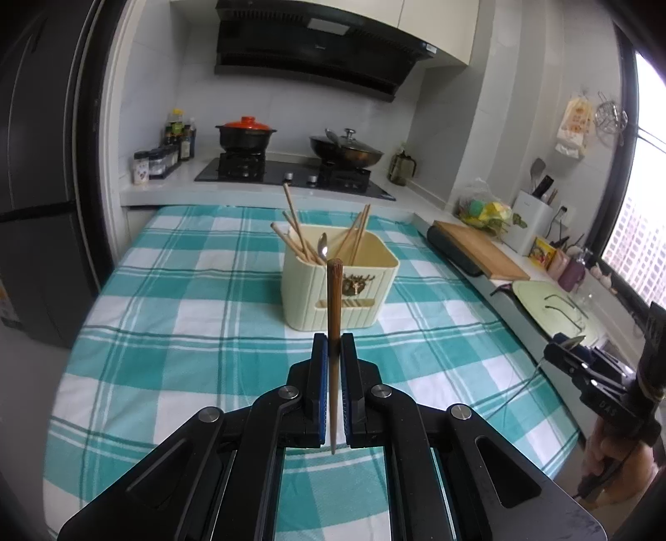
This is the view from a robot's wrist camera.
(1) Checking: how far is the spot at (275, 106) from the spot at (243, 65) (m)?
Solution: They're about 0.280 m apart.
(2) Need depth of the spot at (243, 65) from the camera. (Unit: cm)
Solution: The camera is 79.1 cm from the spot at (243, 65).
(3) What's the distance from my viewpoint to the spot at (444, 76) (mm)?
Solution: That's 899 mm.
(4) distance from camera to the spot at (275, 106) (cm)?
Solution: 103.1 cm, roughly.
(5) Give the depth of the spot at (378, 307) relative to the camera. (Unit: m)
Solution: Somewhere near 0.409 m.
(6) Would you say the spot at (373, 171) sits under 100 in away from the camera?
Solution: yes
